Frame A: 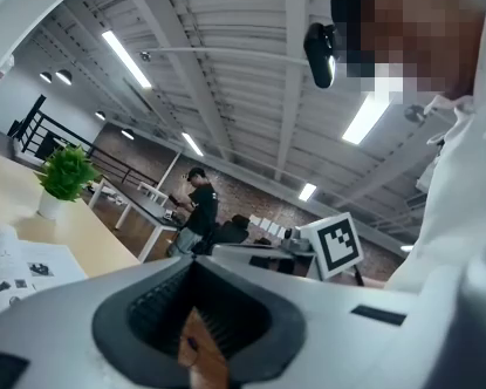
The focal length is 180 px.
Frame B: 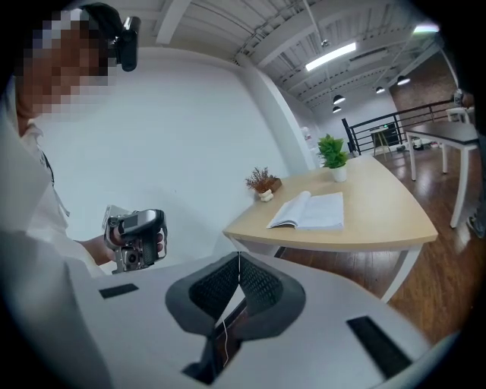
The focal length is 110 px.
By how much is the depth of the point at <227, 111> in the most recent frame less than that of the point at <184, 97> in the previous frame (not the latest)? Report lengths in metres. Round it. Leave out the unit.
2.2
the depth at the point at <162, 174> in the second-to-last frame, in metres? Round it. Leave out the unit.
4.7
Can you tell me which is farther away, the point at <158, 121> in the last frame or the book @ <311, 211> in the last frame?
point at <158, 121> in the last frame
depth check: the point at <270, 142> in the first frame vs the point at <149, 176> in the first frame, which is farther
point at <149, 176> in the first frame
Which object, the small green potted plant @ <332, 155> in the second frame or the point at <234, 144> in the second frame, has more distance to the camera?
point at <234, 144> in the second frame
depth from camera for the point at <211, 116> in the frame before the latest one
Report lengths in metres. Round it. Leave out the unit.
3.4
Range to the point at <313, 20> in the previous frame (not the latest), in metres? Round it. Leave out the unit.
1.3
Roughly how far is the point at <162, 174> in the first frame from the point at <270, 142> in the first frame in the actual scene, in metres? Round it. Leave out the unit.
3.1
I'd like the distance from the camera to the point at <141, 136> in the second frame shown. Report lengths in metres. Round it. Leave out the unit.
0.5
